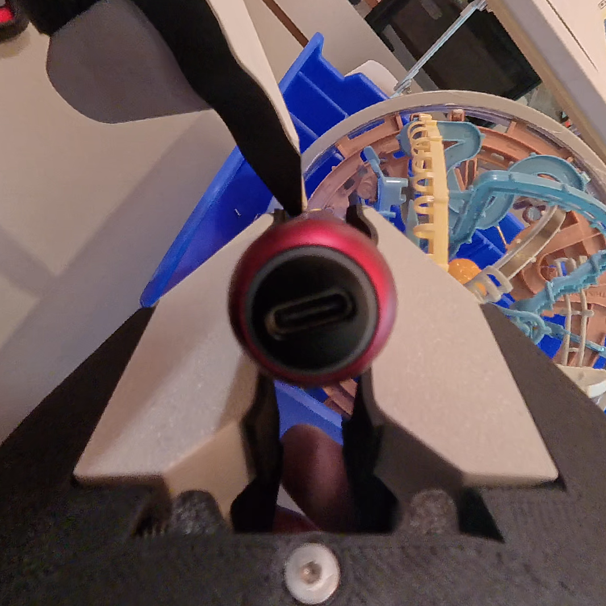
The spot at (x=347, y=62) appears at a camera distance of 47.7 cm.
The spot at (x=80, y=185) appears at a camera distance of 24.5 cm.
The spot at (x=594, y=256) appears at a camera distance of 21.7 cm.
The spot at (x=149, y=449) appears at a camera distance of 6.9 cm.
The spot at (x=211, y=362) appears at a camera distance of 8.2 cm.
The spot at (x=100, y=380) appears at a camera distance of 7.9 cm.
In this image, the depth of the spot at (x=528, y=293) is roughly 23.9 cm.
